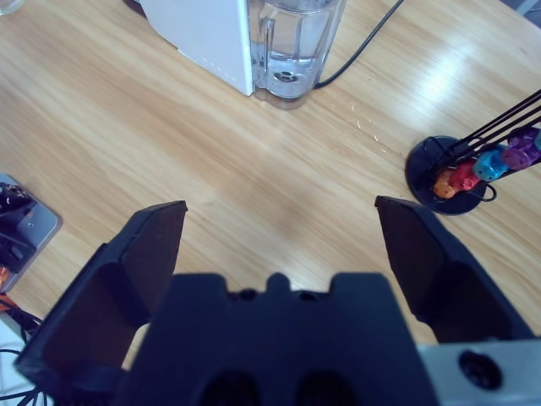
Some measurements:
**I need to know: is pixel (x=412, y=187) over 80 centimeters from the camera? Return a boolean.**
False

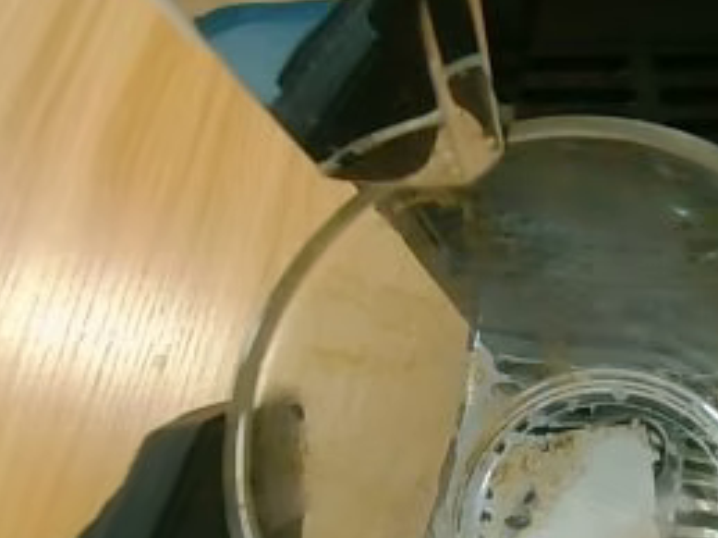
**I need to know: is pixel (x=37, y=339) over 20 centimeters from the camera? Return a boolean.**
True

